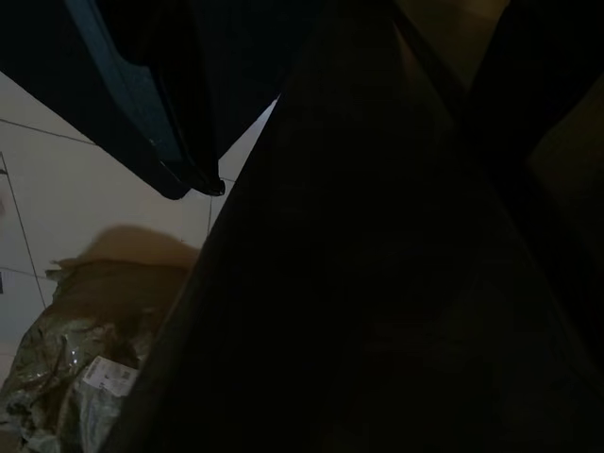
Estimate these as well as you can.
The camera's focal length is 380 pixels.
the spot at 64,339 distance to camera (cm): 84.7
the crumpled bag at 75,369 camera range (cm): 84.0
distance between the spot at 58,302 and the crumpled bag at 75,369 (cm): 18.2
estimated depth of the spot at 58,275 (cm): 110.4
true distance the spot at 6,427 to the spot at 58,275 (cm): 41.9
